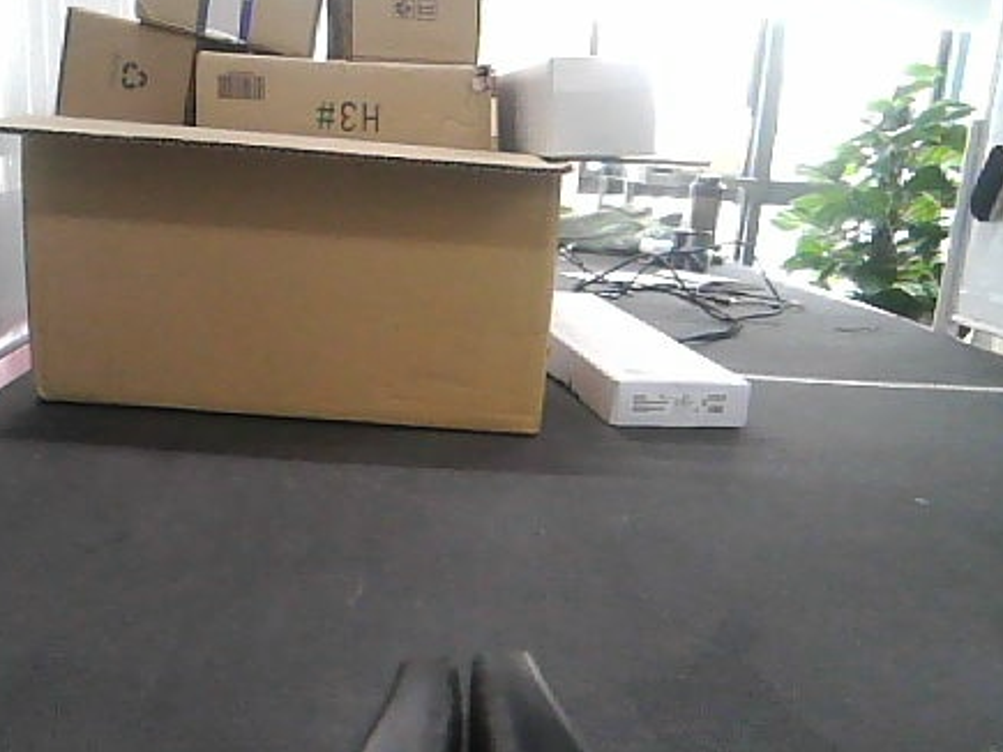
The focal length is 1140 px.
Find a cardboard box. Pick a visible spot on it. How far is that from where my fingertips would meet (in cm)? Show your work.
Where the fingertips would meet: pixel (472, 732), depth ≈ 12.0 cm
Cardboard box: pixel (217, 268), depth ≈ 95.1 cm
Forward = object depth - fingertip depth = 95.1 - 12.0 = 83.1 cm
Right of the fingertips ≈ -21.0 cm
Down from the fingertips ≈ -18.0 cm
Distance = √(forward² + right² + down²) = √(83.1² + (-21.0)² + (-18.0)²) = 87.6 cm
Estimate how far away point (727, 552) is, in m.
0.757
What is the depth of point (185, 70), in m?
0.961
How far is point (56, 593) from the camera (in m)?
0.618
